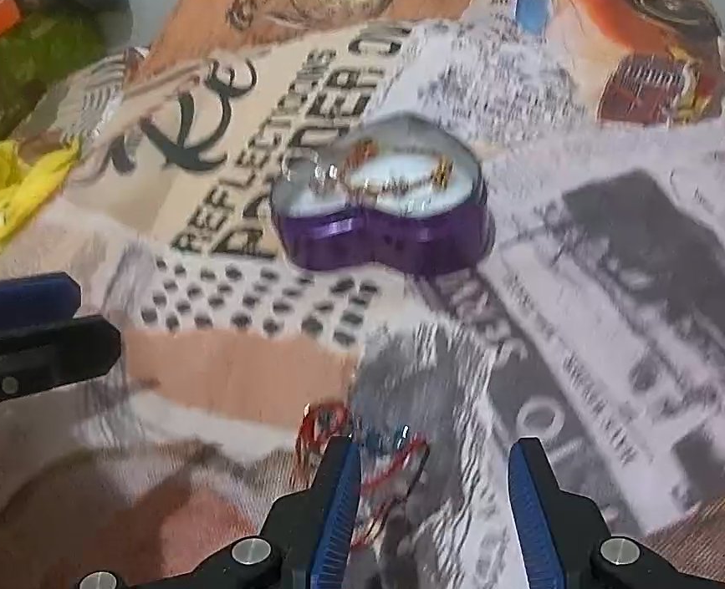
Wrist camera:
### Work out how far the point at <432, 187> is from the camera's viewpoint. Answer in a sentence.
The point at <432, 187> lies at roughly 0.230 m from the camera.

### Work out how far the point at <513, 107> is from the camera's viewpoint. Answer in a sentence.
The point at <513, 107> lies at roughly 0.321 m from the camera.

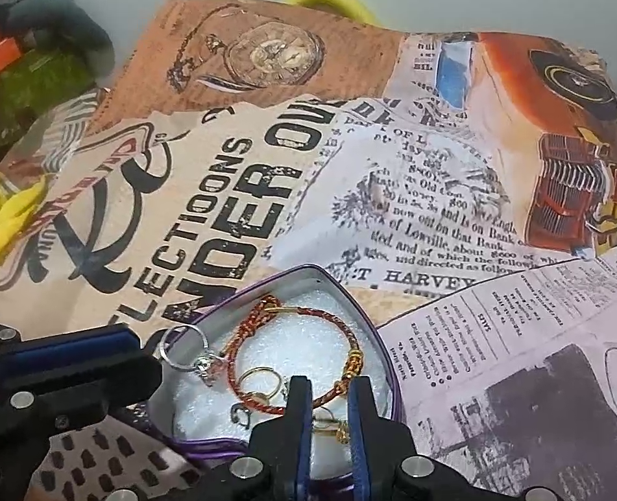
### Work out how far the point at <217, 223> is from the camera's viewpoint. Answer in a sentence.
The point at <217, 223> lies at roughly 0.249 m from the camera.

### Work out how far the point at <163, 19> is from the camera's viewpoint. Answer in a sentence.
The point at <163, 19> lies at roughly 0.541 m from the camera.

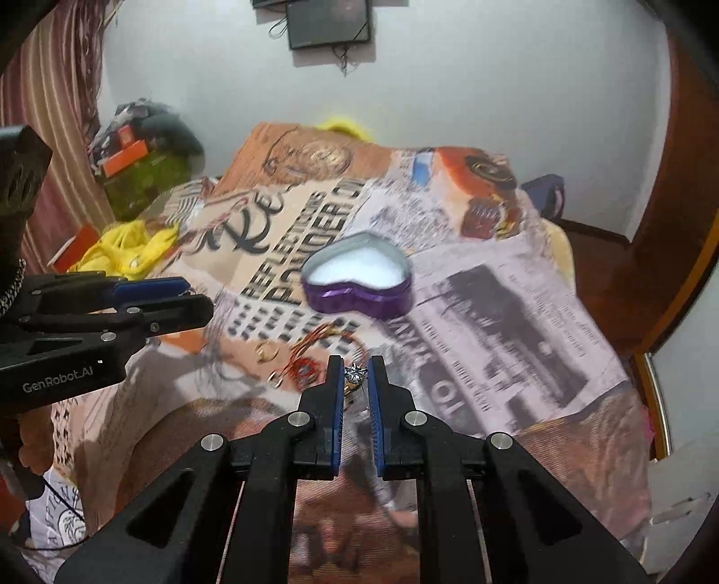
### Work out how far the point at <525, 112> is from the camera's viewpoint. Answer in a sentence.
The point at <525, 112> lies at roughly 0.965 m from the camera.

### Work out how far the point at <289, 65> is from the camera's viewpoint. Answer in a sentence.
The point at <289, 65> lies at roughly 1.020 m from the camera.

